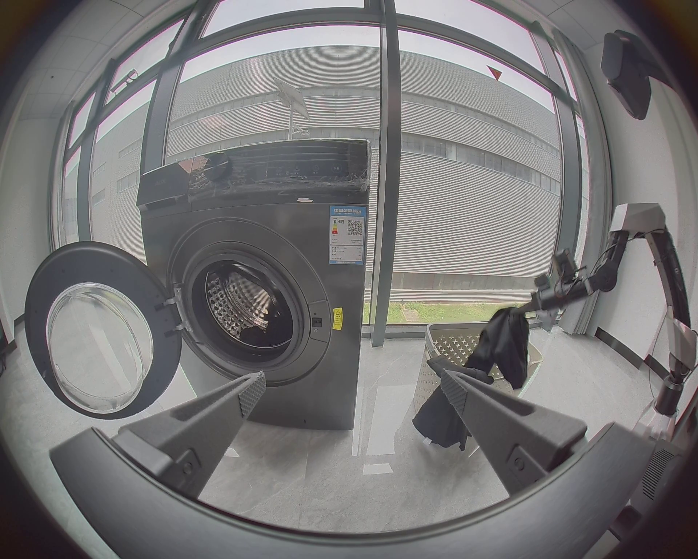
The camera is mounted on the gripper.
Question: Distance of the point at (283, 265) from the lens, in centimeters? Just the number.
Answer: 37.1

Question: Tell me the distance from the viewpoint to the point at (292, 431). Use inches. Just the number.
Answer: 20.9

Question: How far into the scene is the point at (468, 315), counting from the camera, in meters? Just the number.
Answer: 1.146

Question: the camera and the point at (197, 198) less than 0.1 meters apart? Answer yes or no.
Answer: no

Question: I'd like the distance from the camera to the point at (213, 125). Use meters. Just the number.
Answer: 0.779

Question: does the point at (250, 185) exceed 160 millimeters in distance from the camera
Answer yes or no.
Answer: yes

